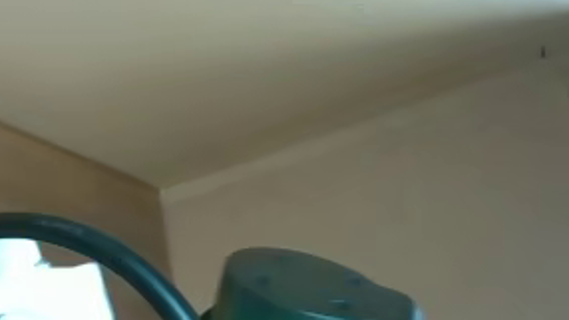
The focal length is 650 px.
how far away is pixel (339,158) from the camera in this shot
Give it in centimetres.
97.8
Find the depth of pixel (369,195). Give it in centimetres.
94.8
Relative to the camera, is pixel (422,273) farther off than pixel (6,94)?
yes
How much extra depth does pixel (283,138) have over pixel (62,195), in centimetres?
15.8
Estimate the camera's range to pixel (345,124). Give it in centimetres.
97.6
